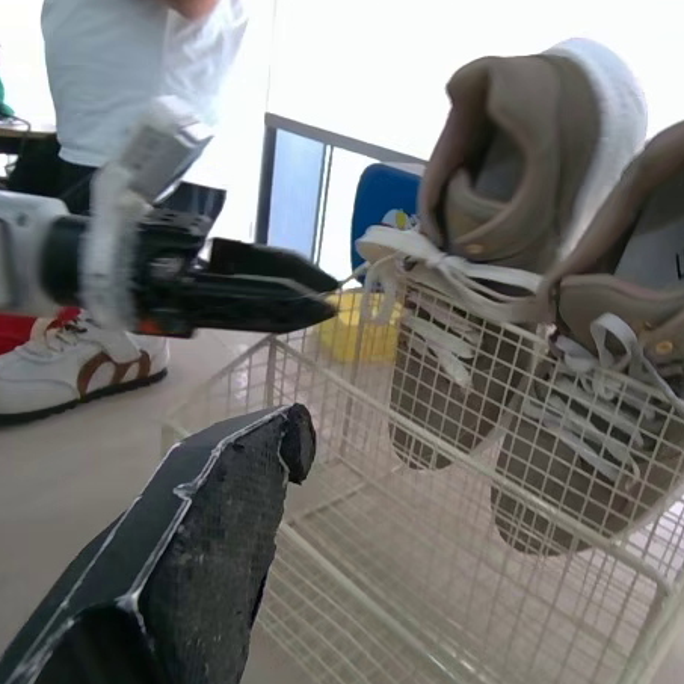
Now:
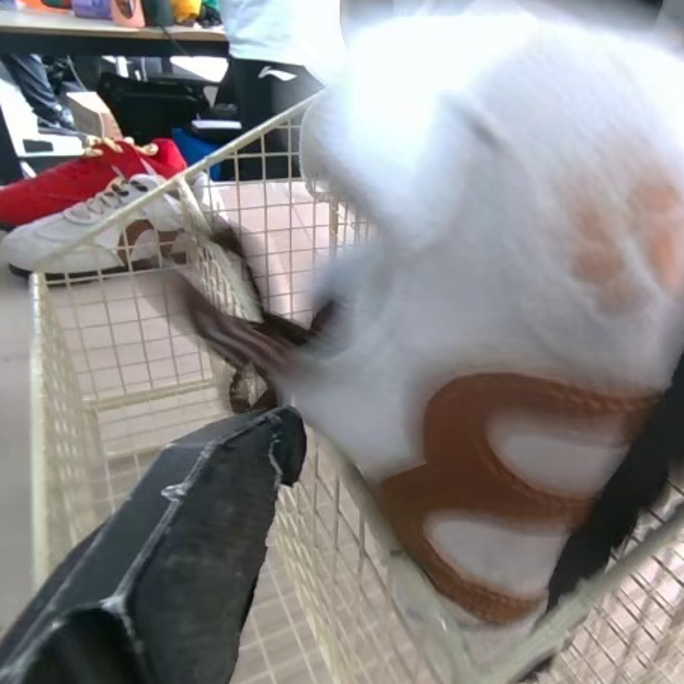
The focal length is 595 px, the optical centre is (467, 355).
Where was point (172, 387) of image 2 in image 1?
hidden
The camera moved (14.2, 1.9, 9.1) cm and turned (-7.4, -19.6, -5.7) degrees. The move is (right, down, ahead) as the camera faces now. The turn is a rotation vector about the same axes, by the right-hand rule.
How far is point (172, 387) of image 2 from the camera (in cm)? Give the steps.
In image 1: hidden, so can't triangulate
Depth ≈ 35.8 cm
